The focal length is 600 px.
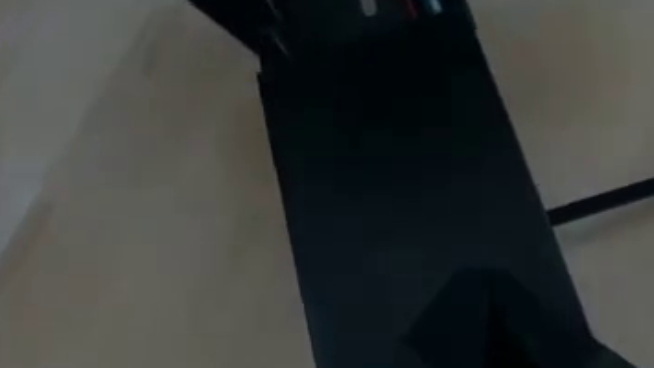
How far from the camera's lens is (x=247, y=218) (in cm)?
16.5

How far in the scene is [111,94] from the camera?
19.4 cm

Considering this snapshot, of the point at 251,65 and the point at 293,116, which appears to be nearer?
the point at 293,116

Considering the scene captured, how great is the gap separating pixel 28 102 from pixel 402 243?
0.14 metres

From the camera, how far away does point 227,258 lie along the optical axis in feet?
0.54

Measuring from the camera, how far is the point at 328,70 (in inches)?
5.06

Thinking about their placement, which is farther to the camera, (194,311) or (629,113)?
(194,311)

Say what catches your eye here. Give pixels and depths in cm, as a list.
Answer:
- solid black lid (384,177): 11.6 cm

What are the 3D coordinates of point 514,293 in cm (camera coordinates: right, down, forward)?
(2.9, 1.7, 9.0)

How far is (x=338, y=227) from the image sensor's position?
0.12 metres

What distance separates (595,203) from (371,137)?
59 mm

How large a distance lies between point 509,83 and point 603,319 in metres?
0.06

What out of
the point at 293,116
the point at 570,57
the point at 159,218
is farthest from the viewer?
the point at 159,218

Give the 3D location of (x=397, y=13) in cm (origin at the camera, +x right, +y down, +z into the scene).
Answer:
(1.5, -3.6, 12.8)

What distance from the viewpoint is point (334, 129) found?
0.406 ft

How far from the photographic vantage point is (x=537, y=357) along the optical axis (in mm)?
69

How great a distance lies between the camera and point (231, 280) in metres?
0.16

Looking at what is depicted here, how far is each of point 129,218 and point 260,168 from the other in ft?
0.13
